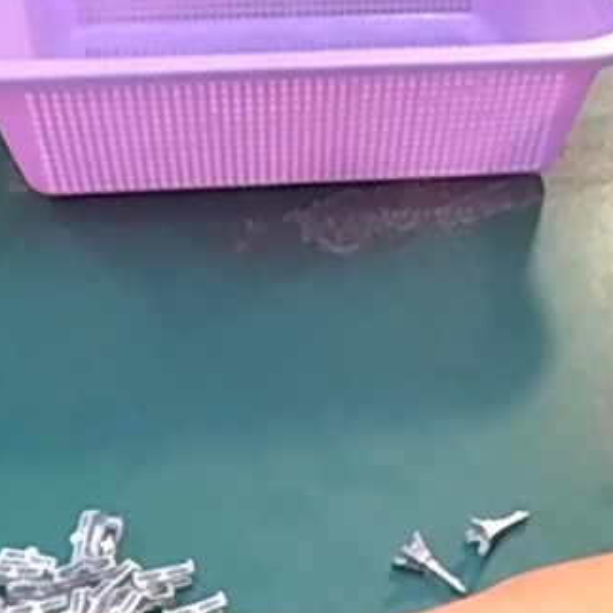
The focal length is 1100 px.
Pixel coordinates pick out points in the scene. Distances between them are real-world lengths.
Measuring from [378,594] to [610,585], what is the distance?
95mm

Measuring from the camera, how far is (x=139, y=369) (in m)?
0.367

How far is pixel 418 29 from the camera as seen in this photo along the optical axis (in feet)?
1.778

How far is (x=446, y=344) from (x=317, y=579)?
4.11 inches

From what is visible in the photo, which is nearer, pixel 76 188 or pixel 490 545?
pixel 490 545

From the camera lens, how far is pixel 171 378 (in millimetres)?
365

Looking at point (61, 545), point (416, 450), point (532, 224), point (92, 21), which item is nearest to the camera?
point (61, 545)

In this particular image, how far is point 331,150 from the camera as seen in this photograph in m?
0.424

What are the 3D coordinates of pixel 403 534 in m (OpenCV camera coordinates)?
(0.028, 0.066, 0.315)

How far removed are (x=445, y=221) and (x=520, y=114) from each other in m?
0.050

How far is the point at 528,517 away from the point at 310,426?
7.4 centimetres

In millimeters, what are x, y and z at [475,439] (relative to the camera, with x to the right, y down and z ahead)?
(53, 42, 343)

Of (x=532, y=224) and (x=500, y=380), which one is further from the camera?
(x=532, y=224)

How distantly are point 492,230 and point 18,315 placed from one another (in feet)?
0.586

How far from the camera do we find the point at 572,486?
1.072 ft

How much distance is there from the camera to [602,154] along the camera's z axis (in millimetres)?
461

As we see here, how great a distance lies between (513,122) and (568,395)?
117 millimetres

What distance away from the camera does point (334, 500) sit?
32.6 cm

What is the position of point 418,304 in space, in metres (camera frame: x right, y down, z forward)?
(0.040, -0.001, 0.390)

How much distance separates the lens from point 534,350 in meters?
0.372

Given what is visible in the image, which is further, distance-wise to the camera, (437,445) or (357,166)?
(357,166)

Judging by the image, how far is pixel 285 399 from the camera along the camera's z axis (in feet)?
1.169

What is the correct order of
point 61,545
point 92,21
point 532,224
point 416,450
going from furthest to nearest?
point 92,21 > point 532,224 > point 416,450 > point 61,545
